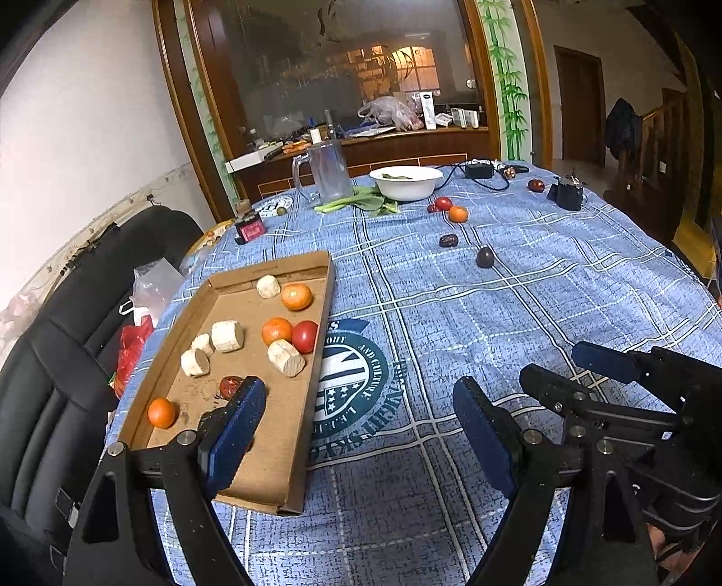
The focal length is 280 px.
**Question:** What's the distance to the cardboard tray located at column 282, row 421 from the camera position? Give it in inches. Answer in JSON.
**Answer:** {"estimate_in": 8.5}

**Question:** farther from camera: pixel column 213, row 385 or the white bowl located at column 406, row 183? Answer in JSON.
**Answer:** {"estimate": "white bowl located at column 406, row 183"}

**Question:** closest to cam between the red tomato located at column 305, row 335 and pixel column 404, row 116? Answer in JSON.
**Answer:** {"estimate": "red tomato located at column 305, row 335"}

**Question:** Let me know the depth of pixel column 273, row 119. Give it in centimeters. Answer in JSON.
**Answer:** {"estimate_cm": 116.4}

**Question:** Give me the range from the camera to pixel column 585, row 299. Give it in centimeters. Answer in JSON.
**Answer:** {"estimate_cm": 24.3}

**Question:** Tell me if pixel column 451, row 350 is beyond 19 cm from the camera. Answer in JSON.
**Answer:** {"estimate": true}

